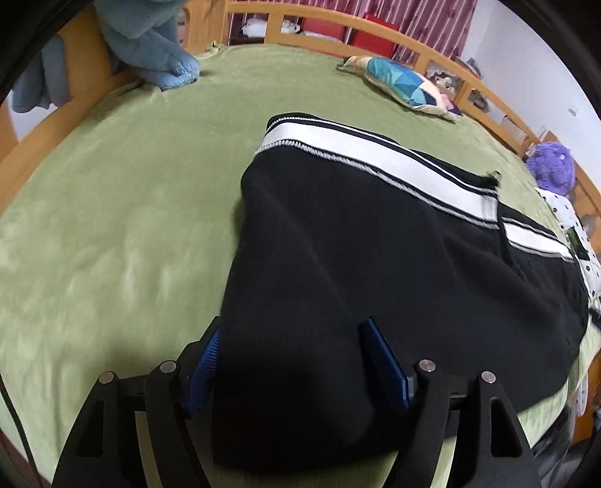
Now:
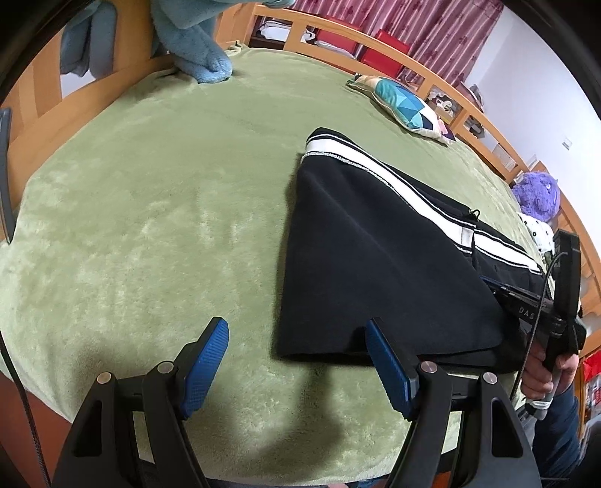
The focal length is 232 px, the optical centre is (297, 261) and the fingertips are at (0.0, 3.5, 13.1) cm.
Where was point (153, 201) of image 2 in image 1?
[81, 249]
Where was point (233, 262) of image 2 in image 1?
[158, 325]
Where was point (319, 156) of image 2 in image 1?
[273, 149]
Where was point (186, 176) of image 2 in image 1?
[120, 207]
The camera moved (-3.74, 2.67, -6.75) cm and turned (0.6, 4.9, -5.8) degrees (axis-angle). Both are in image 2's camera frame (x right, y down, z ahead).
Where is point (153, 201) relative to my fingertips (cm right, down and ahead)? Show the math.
Same point in image 1: (81, 249)
Lens distortion: too large to triangulate
Depth ~ 16.3 cm
Right of the camera ~ -12.1 cm
Down from the camera ~ -5.0 cm
From the fingertips = (right, down, depth) - fingertips = (-12.1, -5.0, 16.3) - (0.0, 3.5, 13.1) = (-12.1, -8.5, 3.2) cm
Would closing now pinch that exact spot? no
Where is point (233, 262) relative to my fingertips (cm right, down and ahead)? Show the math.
Same point in image 1: (158, 325)
Lens distortion: too large to triangulate
Depth ~ 16.0 cm
Right of the camera ~ -4.6 cm
Down from the camera ~ 0.1 cm
From the fingertips = (right, down, depth) - fingertips = (-4.6, 0.1, 16.0) - (0.0, 3.5, 13.1) = (-4.6, -3.4, 2.9) cm
Would closing now pinch that exact spot? no
